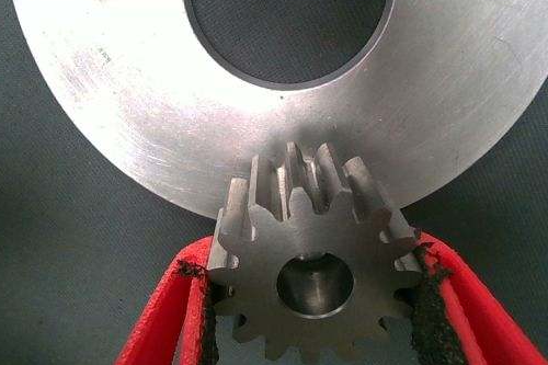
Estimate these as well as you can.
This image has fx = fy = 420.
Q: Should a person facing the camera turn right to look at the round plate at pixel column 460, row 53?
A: no
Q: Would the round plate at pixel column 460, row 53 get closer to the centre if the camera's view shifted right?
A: yes
